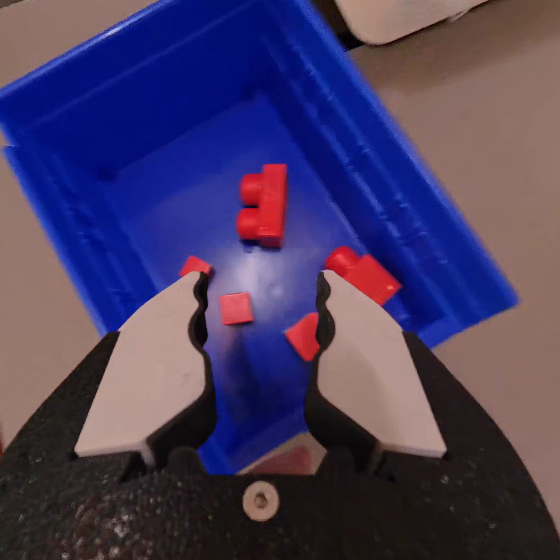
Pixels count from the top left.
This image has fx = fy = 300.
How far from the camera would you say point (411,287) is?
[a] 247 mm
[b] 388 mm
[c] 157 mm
a
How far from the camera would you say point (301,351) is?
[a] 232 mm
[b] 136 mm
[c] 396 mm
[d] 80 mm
a
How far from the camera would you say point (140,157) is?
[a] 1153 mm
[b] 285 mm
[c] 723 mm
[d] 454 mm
b
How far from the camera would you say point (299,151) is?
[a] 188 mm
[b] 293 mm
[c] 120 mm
b
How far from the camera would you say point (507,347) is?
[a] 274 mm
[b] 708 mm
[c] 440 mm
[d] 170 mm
a
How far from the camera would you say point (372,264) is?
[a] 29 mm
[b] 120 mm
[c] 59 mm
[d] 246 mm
d
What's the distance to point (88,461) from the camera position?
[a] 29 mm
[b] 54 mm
b
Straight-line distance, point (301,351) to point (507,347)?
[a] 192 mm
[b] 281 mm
a
